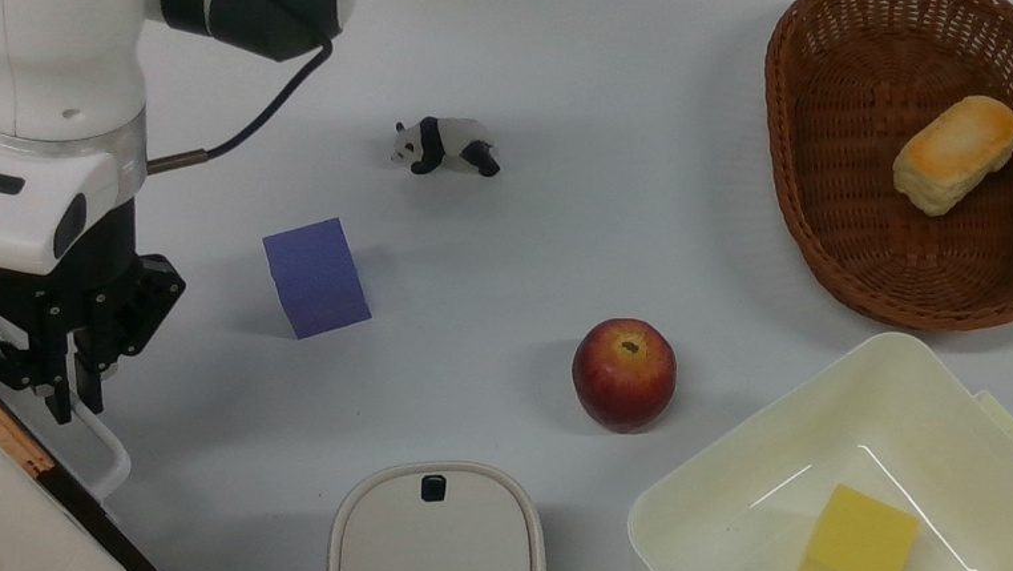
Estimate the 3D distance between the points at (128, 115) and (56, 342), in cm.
16.3
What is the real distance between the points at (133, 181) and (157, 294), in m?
0.113
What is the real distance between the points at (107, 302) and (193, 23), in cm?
16.6
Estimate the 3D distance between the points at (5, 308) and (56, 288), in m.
0.040
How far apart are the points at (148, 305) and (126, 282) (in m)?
0.028
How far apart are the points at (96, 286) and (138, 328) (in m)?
0.079
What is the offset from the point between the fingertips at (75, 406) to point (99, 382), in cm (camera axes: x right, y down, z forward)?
2.2, -1.5, -1.7
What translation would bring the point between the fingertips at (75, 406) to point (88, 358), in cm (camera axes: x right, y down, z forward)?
2.0, -2.9, -2.9
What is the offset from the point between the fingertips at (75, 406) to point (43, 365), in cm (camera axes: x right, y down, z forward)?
0.5, -2.4, -5.3
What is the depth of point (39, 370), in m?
0.686
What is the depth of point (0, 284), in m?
0.625
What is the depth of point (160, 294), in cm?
69.7
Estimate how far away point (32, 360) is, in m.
0.684
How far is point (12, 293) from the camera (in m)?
0.630
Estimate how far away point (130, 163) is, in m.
0.586
